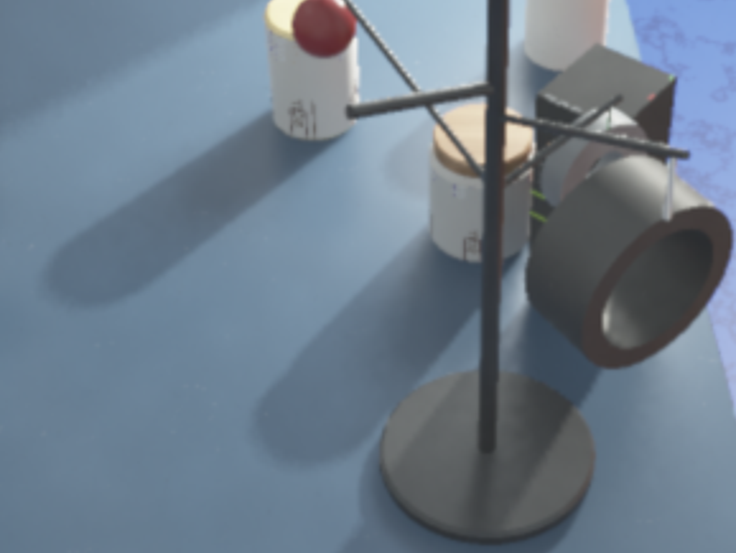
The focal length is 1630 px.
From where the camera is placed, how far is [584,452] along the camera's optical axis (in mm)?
1108

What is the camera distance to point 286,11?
1.33 meters

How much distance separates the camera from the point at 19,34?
4.931 ft

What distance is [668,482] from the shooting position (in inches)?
43.49

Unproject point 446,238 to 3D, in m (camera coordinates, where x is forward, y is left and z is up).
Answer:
(1.255, -0.061, 0.029)

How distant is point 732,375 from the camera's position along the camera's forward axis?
1989 mm

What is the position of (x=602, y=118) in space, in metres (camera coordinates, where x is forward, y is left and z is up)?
(0.993, -0.143, 0.096)

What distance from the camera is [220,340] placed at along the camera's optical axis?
121.5 cm

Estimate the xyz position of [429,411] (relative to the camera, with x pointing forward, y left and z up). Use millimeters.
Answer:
(1139, -43, -94)

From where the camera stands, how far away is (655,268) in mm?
900

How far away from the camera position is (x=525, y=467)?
1.10 metres

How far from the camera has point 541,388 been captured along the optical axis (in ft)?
3.78
